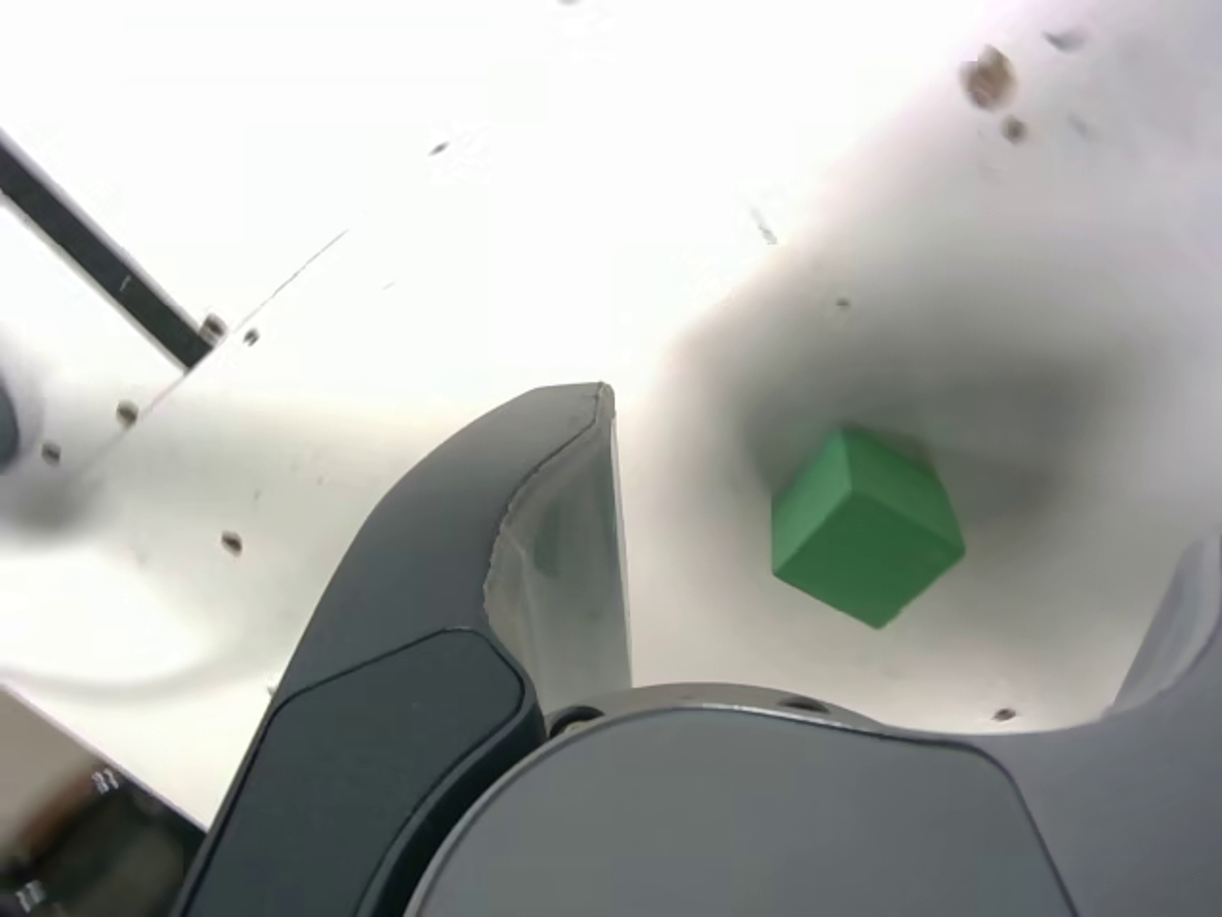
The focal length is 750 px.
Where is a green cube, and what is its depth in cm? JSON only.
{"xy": [867, 533], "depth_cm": 21.5}
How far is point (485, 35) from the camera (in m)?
0.198
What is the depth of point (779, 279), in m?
0.220
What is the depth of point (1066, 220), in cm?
19.8
